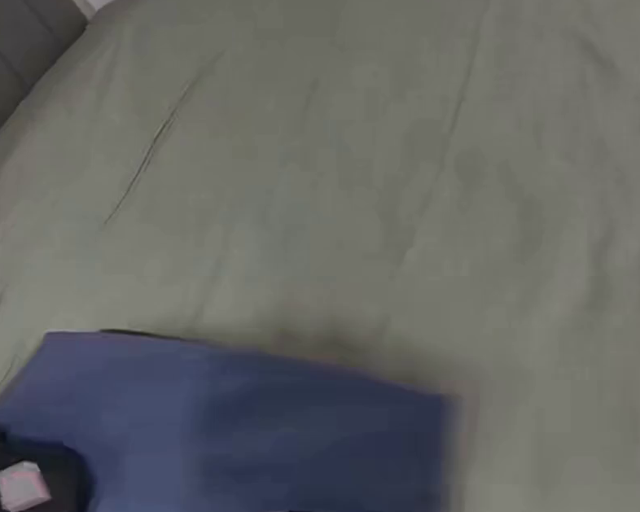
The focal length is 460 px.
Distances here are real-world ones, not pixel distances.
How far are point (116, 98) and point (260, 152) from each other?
301 mm

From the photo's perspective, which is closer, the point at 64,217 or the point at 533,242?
the point at 533,242

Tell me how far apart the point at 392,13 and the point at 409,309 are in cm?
31.9

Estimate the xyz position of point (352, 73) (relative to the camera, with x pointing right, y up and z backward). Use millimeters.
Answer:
(27, 148, -360)

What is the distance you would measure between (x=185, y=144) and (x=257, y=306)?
0.198 metres

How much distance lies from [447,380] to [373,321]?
0.157 feet

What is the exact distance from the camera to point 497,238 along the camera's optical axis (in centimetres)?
22.9

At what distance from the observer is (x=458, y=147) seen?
0.900 feet

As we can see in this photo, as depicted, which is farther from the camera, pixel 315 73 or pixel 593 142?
pixel 315 73

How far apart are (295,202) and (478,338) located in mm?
145

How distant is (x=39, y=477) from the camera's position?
16.7 centimetres

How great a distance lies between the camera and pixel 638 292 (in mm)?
186

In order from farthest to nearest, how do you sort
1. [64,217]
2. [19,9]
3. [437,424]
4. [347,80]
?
[19,9]
[64,217]
[347,80]
[437,424]

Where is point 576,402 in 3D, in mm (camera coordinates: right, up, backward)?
(109, -57, -170)

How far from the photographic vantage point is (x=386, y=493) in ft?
0.541

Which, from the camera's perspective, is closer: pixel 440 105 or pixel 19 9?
pixel 440 105

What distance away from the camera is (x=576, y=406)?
0.169 meters

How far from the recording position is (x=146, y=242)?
323 millimetres

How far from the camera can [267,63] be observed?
0.420 meters

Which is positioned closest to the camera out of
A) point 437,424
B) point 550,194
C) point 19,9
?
point 437,424

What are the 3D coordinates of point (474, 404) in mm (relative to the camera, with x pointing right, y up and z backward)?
(67, -62, -185)

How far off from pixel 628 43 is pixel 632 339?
0.252 m

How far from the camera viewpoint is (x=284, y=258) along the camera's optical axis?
10.53 inches
